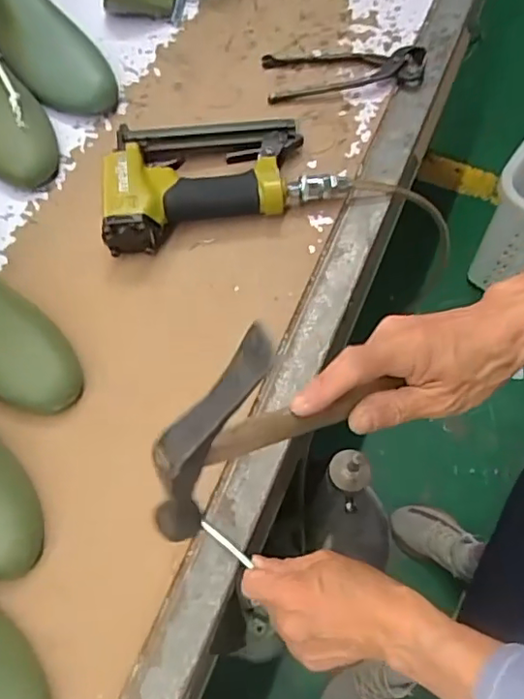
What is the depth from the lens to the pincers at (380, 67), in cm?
61.8
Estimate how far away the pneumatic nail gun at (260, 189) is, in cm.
56.2
